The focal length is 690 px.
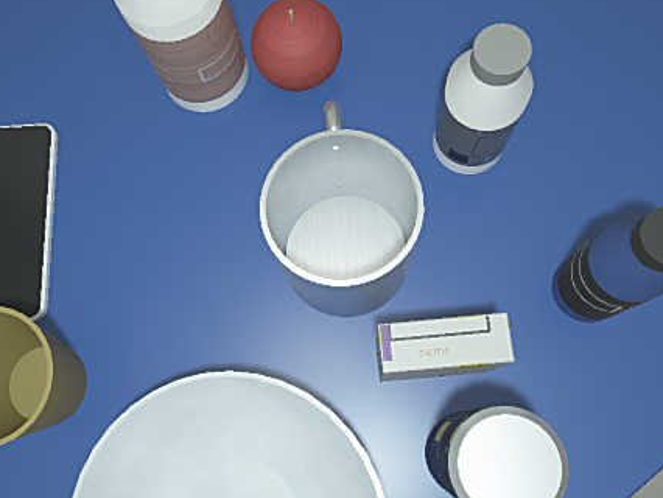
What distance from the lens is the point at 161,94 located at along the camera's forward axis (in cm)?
51.8

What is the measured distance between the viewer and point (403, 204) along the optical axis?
43.1 cm

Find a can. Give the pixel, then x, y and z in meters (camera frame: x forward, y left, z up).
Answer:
(498, 464), at (0.316, -0.075, -0.097)

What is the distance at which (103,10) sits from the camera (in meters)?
0.54

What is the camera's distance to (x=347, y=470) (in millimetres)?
415

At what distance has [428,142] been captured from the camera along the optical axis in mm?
498

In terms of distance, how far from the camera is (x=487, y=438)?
1.047 ft

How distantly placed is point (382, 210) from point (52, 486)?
29.1 cm

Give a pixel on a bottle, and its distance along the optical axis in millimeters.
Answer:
(176, 7), 396 millimeters

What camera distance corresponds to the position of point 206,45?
43.5 centimetres

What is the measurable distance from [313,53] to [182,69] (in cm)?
8.7

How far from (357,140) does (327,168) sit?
0.05 metres

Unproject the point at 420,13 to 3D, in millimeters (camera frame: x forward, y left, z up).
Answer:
(523, -66, 175)

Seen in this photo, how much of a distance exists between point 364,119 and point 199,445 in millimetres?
254

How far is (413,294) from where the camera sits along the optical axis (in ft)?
1.55

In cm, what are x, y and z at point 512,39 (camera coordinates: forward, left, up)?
(37.8, -9.6, 11.1)
